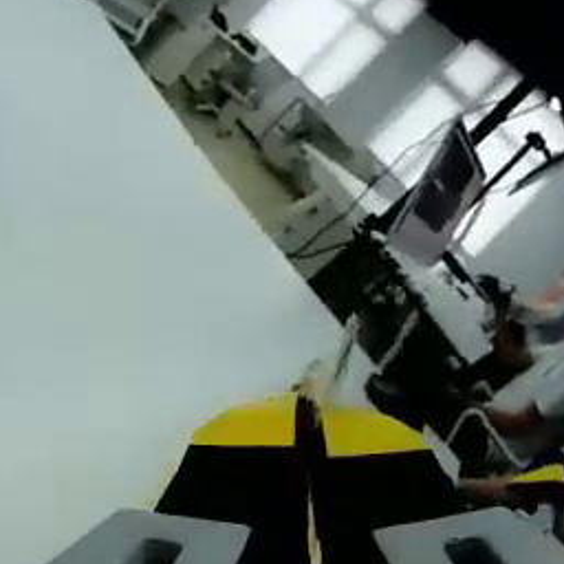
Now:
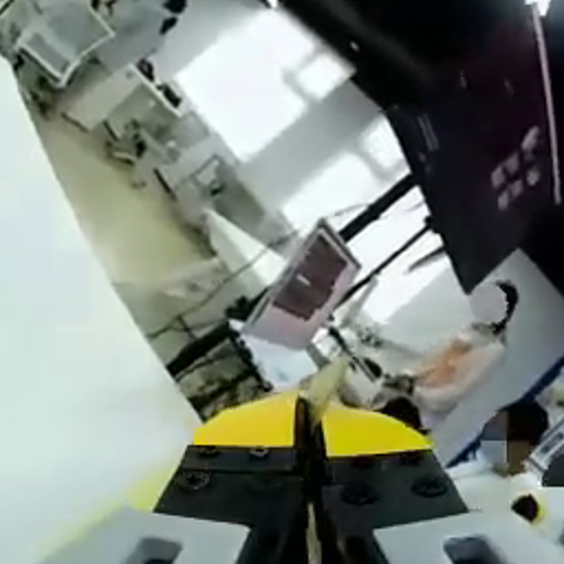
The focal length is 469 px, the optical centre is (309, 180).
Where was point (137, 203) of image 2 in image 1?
[227, 151]
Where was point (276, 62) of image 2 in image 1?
[348, 0]
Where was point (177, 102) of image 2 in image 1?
[253, 49]
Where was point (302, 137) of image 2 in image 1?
[383, 74]
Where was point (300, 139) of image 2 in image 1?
[381, 76]
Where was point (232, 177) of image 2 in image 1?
[317, 119]
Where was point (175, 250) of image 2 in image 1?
[270, 192]
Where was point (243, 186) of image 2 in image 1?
[329, 126]
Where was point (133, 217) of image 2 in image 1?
[228, 160]
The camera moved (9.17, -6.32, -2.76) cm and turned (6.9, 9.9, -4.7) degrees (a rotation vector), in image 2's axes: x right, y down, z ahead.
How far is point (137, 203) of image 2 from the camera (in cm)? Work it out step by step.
In image 1: (227, 151)
Lens distortion: too large to triangulate
Depth ≈ 398.9 cm
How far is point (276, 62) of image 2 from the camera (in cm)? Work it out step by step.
In image 1: (348, 0)
Lens distortion: too large to triangulate
Depth ≈ 555.9 cm
